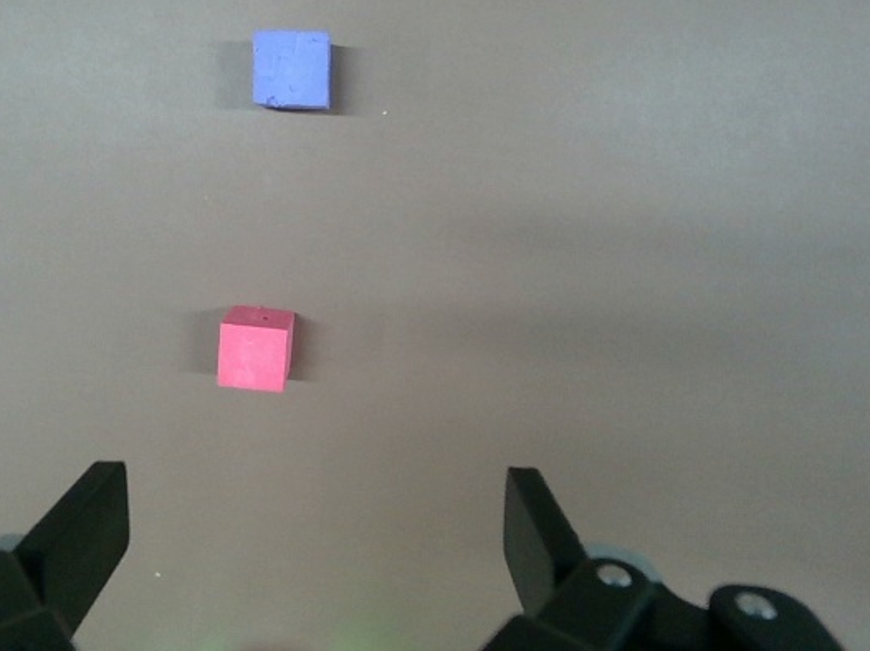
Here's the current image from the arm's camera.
Query: Calculate the end-effector-frame translation, excluding approach, that aligns the gripper with the small matte purple-blue foam cube at (291, 60). Round it.
Result: Left by 4 centimeters, up by 19 centimeters
Query: How far ahead, along the approach direction, is the small matte purple-blue foam cube at (291, 60) from the gripper fingers? Round it.
Result: ~37 centimeters
Query: do i go right to grab the small matte red-pink foam cube at (255, 332)?
Result: No
